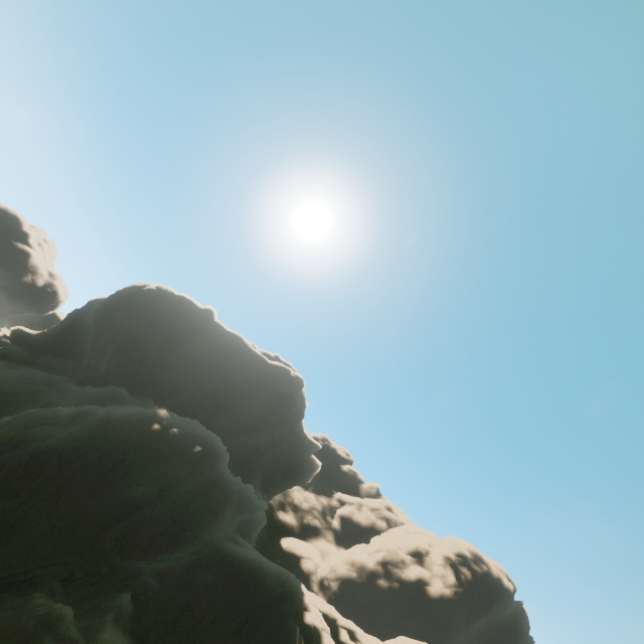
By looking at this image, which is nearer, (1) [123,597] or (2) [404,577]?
(1) [123,597]

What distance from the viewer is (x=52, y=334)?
52.0 metres

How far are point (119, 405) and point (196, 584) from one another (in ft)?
61.3

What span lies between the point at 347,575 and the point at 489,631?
37.0 m

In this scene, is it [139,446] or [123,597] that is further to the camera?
[139,446]

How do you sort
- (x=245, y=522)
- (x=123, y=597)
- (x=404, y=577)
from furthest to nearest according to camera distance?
1. (x=404, y=577)
2. (x=245, y=522)
3. (x=123, y=597)

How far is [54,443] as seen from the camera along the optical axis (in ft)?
78.6

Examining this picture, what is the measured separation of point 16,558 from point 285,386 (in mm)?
38439

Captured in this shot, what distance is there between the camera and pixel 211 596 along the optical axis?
26.4 m

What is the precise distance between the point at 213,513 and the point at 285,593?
1035 cm

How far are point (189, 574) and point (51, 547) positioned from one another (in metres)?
10.8

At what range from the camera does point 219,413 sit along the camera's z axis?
153 ft

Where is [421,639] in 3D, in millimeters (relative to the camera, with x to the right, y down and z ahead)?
(20296, 65010, 65938)

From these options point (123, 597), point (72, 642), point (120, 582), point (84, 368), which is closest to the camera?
point (72, 642)

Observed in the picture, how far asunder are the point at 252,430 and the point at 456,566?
6449 cm

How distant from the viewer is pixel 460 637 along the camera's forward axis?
70000mm

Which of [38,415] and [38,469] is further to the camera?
[38,415]

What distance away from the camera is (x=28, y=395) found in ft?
121

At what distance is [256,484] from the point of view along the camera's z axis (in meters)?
49.5

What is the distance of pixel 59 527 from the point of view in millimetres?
24094

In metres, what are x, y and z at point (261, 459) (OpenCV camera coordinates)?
(-10.45, 23.57, 55.25)

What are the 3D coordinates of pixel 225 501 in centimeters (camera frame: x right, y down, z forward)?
(-933, 1743, 3125)

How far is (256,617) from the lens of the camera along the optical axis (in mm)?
27500
